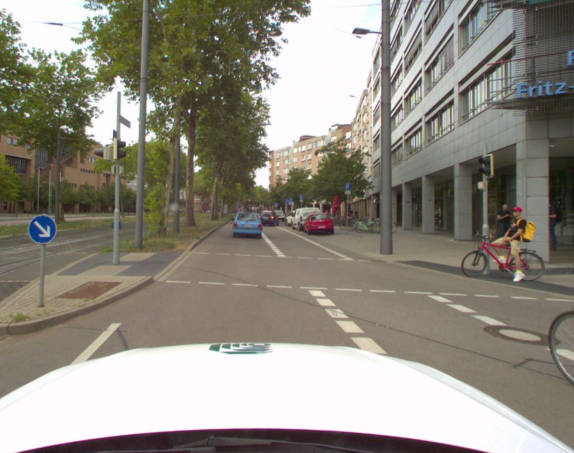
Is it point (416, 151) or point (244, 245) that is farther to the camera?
point (416, 151)

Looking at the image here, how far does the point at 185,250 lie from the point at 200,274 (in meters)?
4.38

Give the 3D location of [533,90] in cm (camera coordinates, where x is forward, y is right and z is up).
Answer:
(1175, 699, 392)

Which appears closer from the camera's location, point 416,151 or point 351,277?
point 351,277

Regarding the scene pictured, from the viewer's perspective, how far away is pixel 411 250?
1632 cm

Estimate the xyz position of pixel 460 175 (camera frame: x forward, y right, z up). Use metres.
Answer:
(19.03, 8.03, 2.46)

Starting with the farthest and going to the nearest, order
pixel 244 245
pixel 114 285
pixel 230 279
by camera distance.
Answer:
pixel 244 245, pixel 230 279, pixel 114 285

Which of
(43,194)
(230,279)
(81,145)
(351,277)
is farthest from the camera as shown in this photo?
(43,194)

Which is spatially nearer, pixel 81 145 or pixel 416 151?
pixel 416 151

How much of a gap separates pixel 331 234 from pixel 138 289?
1944 centimetres

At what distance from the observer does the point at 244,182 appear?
7730 cm

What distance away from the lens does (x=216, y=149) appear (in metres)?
40.7

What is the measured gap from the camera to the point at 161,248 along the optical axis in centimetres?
1309

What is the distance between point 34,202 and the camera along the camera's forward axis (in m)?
70.3

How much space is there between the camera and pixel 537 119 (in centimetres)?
1297

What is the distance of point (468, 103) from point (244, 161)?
28.8 meters

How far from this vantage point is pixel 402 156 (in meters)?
32.8

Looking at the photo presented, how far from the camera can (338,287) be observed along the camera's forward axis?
27.4 feet

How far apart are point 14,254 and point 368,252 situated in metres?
13.1

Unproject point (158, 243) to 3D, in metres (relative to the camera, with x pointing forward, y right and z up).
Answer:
(13.89, -4.99, -0.66)

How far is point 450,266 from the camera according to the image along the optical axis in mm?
12291

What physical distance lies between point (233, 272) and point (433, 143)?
59.1 feet

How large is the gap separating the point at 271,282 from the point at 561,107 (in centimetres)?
998
